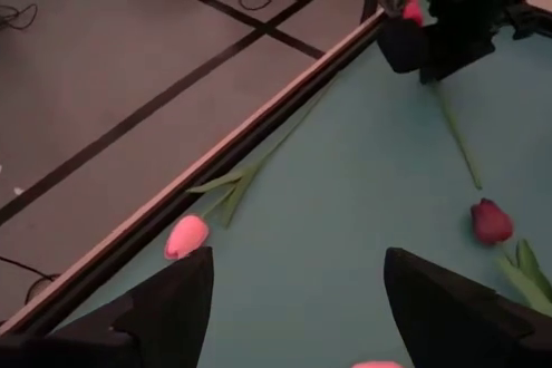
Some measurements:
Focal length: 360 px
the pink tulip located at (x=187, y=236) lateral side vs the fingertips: left
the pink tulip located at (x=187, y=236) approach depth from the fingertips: 23.0 centimetres
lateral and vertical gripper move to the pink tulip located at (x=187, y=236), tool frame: left: 9.4 centimetres, down: 9.8 centimetres
